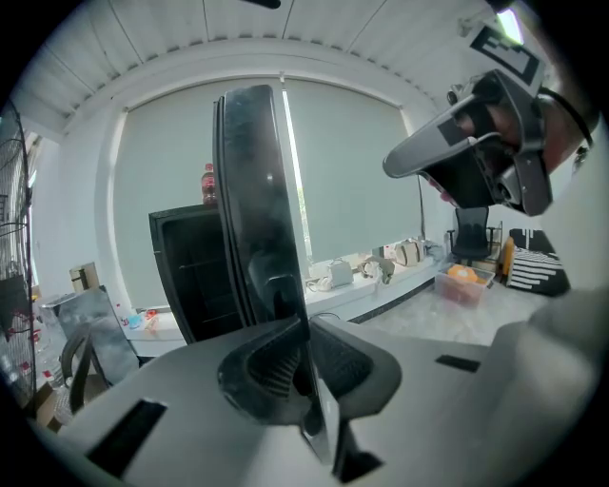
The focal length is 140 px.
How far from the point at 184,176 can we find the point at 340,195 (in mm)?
1340

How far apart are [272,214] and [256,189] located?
21mm

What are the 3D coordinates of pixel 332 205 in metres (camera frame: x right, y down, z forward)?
(0.282, -0.359, 1.247)

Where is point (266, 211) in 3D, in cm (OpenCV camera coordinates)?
(-2.4, -2.4, 9.7)

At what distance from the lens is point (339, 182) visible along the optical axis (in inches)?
48.87

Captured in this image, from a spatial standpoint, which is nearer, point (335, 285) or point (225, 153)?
point (225, 153)

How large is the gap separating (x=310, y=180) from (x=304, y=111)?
2.396ft

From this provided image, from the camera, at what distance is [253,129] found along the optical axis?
0.089 meters

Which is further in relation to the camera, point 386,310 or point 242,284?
point 386,310

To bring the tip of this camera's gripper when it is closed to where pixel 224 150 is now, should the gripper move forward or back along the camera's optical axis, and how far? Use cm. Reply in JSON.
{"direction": "back", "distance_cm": 2.0}

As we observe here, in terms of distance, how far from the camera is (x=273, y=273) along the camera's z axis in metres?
0.101

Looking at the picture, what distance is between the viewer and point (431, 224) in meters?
1.572

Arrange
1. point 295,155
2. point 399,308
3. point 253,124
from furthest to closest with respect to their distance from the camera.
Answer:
point 399,308 > point 295,155 > point 253,124

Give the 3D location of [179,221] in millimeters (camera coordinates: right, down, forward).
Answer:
(-341, -70, 330)

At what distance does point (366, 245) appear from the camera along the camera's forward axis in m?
1.394

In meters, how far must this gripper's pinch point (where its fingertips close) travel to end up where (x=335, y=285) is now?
1.187

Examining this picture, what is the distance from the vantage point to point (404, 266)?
53.06 inches

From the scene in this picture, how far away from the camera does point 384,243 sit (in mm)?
1462

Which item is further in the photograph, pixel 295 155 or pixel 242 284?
pixel 295 155

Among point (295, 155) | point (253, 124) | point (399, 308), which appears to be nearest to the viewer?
point (253, 124)

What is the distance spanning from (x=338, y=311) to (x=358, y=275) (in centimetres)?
43.9

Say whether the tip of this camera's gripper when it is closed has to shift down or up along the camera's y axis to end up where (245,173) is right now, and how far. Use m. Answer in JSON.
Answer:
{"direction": "up", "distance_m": 0.105}

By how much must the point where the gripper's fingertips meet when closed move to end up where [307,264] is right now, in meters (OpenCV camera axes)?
(0.051, 0.112, 1.129)

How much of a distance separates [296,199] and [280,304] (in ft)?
3.726

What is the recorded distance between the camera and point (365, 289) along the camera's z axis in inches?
45.72

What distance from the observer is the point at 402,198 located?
4.887ft

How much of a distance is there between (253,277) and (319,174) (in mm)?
1279
